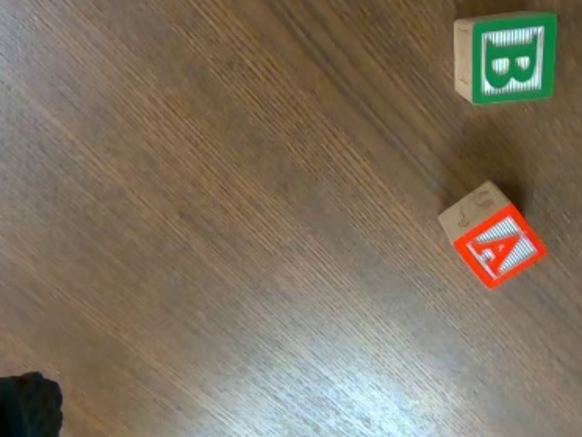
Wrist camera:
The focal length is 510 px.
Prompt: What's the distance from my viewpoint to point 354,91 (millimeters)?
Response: 222 millimeters

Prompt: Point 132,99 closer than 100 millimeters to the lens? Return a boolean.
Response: false

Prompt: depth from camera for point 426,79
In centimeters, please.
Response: 21.7 centimeters

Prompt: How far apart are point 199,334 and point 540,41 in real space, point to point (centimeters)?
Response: 21.4 centimeters

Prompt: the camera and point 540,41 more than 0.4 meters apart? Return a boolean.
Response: false

